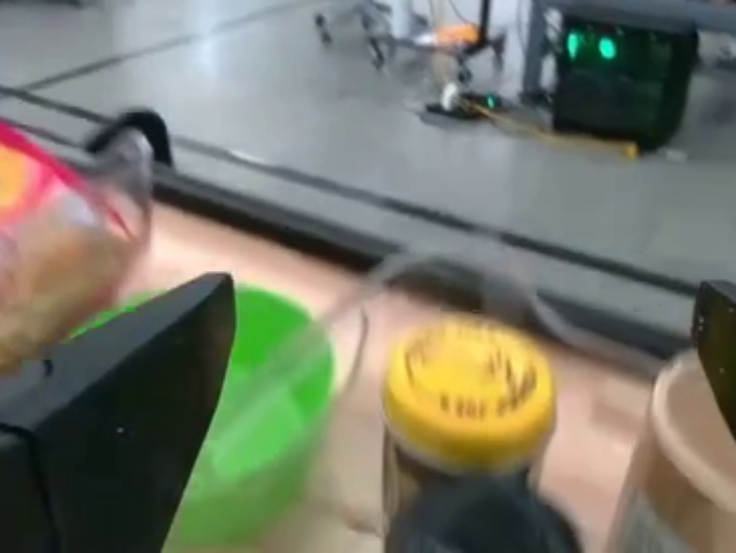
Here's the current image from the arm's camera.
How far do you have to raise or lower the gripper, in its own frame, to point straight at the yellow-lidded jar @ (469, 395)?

down 5.6cm

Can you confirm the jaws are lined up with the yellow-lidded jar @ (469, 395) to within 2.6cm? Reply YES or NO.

NO

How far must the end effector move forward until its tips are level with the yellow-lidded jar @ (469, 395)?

4.9cm

